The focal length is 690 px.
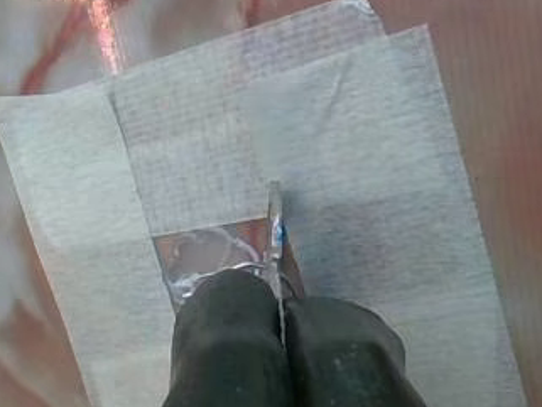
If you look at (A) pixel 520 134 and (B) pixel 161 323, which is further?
(B) pixel 161 323

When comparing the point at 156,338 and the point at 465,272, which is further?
the point at 156,338

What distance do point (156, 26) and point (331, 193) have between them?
4.7 cm

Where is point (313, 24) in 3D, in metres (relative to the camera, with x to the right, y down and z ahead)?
(0.007, -0.031, 0.122)

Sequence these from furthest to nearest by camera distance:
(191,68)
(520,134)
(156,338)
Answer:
(156,338), (191,68), (520,134)

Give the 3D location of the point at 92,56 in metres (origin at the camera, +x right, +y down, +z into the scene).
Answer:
(-0.037, -0.030, 0.143)

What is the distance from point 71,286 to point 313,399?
0.11 metres

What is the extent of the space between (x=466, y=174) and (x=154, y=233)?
66 mm

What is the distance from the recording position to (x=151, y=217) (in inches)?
5.76

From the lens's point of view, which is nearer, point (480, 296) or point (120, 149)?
point (480, 296)

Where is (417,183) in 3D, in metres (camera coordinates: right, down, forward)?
(0.025, -0.003, 0.121)

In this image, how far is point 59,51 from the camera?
146 millimetres

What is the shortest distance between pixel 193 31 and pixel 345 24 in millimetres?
30

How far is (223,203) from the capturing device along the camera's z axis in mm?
138

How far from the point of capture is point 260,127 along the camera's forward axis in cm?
13.1

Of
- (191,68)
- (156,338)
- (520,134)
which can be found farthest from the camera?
(156,338)

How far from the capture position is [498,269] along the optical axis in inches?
4.70

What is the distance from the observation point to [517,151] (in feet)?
0.37

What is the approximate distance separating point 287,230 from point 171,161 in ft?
0.09

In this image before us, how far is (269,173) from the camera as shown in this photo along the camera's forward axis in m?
0.13

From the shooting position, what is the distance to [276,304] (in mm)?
107

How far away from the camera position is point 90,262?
0.16 metres

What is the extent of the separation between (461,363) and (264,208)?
4.7 cm
